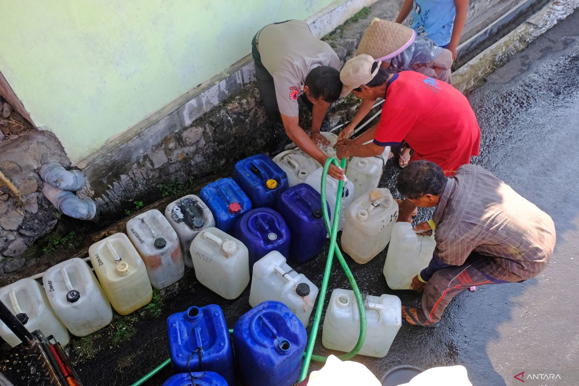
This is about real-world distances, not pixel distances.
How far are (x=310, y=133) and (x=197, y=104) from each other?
1.31 m

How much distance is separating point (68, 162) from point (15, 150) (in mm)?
353

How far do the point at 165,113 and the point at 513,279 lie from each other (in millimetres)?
2934

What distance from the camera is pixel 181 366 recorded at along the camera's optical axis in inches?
83.1

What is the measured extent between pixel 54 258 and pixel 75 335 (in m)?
0.67

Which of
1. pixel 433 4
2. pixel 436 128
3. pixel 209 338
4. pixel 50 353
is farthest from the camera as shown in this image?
pixel 433 4

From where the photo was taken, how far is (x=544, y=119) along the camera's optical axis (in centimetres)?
482

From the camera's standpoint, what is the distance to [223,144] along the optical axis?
388 centimetres

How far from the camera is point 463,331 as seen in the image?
9.86 ft

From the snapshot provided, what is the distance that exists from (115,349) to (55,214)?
117 centimetres

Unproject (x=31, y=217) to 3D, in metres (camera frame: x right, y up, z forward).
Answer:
(-1.99, -0.19, 2.97)

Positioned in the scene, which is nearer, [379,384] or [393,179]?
[379,384]

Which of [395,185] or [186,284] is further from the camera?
[395,185]

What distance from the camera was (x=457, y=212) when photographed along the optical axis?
230 centimetres

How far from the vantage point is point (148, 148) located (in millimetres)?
3352

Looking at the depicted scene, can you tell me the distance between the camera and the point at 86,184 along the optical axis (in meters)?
3.09

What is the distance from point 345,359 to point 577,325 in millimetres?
1933

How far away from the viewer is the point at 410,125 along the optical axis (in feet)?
9.29

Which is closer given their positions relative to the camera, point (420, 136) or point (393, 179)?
point (420, 136)

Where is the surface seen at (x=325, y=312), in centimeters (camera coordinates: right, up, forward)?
(29, -94, 303)

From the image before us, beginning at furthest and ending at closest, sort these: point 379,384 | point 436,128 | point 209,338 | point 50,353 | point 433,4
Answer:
point 433,4 → point 436,128 → point 209,338 → point 50,353 → point 379,384

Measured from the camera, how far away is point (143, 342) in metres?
2.85

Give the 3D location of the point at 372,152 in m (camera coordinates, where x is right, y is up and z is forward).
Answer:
(0.65, 0.32, 3.03)
